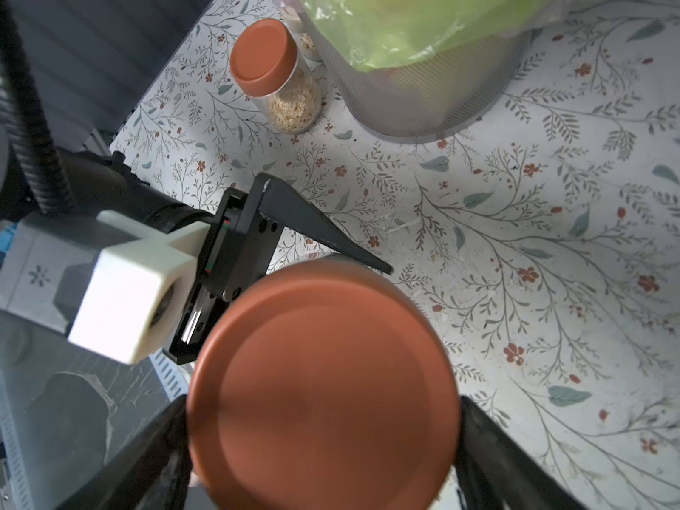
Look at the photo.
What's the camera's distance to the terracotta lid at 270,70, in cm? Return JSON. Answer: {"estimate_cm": 31.6}
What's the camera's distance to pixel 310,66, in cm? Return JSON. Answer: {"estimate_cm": 43.9}
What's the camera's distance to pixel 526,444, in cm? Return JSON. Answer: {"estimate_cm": 28.1}
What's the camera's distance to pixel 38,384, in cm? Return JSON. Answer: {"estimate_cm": 52.3}
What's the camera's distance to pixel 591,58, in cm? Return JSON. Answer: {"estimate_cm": 31.7}
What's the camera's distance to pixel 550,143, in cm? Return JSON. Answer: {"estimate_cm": 31.7}
